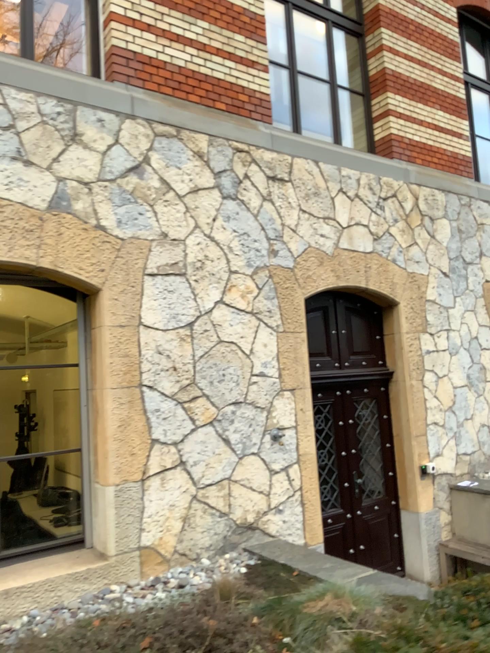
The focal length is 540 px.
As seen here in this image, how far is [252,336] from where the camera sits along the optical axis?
14.8 ft

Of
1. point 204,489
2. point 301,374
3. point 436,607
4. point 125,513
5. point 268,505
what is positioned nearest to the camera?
point 436,607

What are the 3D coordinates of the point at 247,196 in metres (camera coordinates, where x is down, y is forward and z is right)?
(-1.07, 4.66, 0.03)

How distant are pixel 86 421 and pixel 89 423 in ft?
0.10

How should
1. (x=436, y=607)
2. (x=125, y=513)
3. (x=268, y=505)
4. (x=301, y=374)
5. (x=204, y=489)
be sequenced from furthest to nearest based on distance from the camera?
(x=301, y=374)
(x=268, y=505)
(x=204, y=489)
(x=125, y=513)
(x=436, y=607)

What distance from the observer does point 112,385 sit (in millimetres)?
3793

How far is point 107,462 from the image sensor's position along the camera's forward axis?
3.77m

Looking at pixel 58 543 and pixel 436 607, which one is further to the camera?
pixel 58 543

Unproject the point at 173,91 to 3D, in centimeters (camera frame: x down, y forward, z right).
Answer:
(-191, 451, -59)

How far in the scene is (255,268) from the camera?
15.1ft

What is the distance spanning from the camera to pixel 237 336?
4.42 m

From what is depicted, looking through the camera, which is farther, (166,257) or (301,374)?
(301,374)

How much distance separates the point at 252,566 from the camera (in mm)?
3748

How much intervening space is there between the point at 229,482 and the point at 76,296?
184 centimetres

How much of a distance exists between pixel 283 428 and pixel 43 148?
285 cm

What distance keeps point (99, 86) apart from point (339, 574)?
3820 mm

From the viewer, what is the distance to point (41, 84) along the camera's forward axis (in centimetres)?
369

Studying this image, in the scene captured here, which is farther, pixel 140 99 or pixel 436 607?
pixel 140 99

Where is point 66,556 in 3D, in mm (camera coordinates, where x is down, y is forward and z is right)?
(1574, 3574, -1180)

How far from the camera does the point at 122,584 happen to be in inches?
138

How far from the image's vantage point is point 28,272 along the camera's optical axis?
3578 mm

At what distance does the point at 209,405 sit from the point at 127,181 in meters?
1.82

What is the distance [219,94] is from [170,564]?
3.86m
